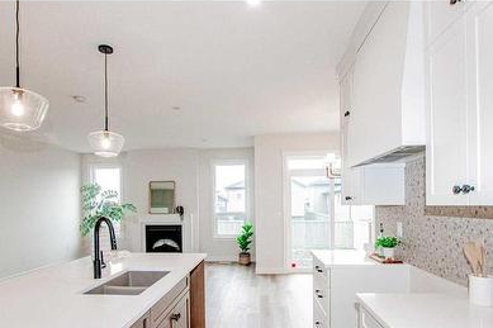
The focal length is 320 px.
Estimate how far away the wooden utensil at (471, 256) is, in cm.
143.5
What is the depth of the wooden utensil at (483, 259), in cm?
139.9
